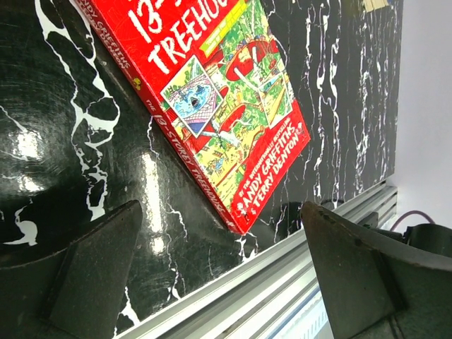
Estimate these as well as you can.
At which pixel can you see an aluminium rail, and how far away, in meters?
(282, 289), 0.318 metres
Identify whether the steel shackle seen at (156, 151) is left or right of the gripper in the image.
Not in this picture
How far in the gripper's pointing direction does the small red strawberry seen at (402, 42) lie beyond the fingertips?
Not in this picture
